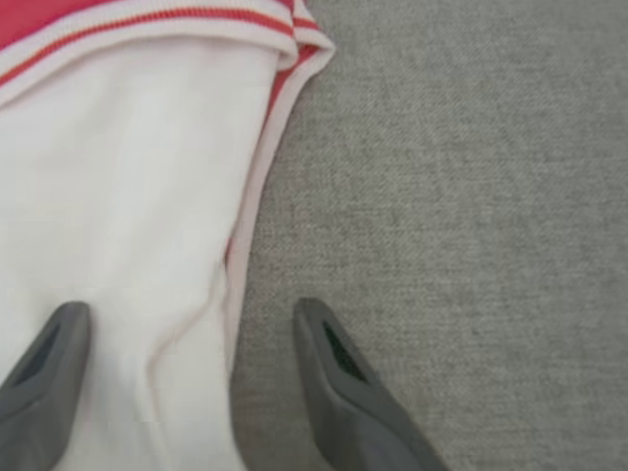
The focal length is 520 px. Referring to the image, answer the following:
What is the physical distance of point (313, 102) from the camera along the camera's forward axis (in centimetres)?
13.0

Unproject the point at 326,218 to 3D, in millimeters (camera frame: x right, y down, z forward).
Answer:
(2, -4, 115)

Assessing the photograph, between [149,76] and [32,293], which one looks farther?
[149,76]

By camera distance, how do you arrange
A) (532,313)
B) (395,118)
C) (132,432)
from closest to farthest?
(132,432), (532,313), (395,118)

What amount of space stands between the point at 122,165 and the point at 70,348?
4.5 cm

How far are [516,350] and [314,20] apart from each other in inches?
3.77

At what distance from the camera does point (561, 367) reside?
0.339 ft

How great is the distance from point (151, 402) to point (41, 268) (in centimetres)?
3.9

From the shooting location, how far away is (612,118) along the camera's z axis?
133mm

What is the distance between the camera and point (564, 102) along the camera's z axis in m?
0.135

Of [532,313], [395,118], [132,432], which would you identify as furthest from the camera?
[395,118]

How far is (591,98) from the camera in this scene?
0.136m

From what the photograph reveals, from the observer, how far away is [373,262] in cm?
11.1

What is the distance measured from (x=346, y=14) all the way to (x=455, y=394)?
100 millimetres

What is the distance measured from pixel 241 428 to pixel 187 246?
0.125ft

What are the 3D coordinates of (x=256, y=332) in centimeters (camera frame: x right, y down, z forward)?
(-1.1, 1.9, 10.2)

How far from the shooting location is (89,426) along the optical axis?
0.087 m

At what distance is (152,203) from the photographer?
0.108 meters

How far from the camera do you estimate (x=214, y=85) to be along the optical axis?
118mm

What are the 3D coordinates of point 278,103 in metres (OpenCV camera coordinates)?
(-0.009, -0.031, 0.125)

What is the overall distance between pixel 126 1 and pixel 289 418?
99 millimetres

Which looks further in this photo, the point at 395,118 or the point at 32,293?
the point at 395,118
